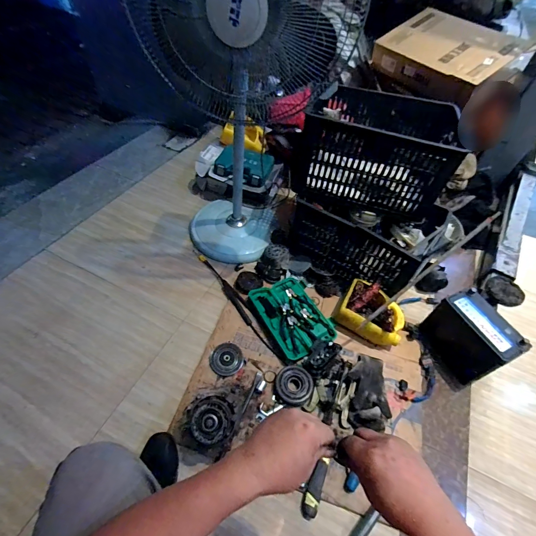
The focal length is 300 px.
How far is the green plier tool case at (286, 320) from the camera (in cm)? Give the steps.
Edges: (261, 287), (303, 358)
Actual size ≈ 29.1 cm
Size in the image = √((303 − 261)² + (358 − 287)²) = 82 px
Depth = focal length × actual size ÷ size in the image = 300 × 29.1 ÷ 82 = 106.5 cm
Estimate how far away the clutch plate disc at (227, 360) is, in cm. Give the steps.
Edges: (209, 361), (245, 361)
Actual size ≈ 11.3 cm
Size in the image = 245 − 209 = 36 px
Depth = focal length × actual size ÷ size in the image = 300 × 11.3 ÷ 36 = 94.2 cm
